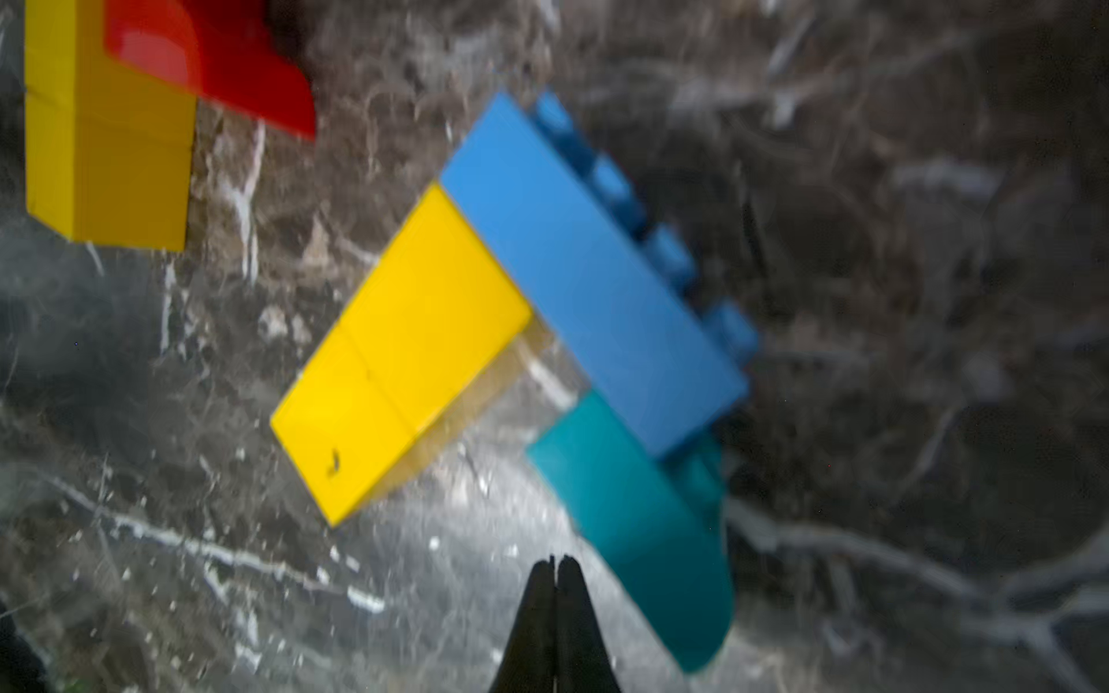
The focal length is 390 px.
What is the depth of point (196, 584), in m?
0.19
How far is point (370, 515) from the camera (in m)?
0.14
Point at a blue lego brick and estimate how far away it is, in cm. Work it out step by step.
Position in the image: (667, 379)
Endpoints: (481, 118), (711, 421)
Size in the image = sqrt((711 - 481)^2 + (421 - 118)^2) = 380 px
Actual size ≈ 6.3 cm
Depth = focal length * actual size / size in the image = 390 * 6.3 / 380 = 6.5 cm
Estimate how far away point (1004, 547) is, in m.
0.07
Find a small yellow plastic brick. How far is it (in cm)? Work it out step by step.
Position in the image: (341, 429)
Endpoints: (301, 375), (375, 483)
Size in the image = sqrt((375 - 301)^2 + (483 - 375)^2) = 131 px
Actual size ≈ 3.2 cm
Depth = focal length * actual size / size in the image = 390 * 3.2 / 131 = 9.5 cm
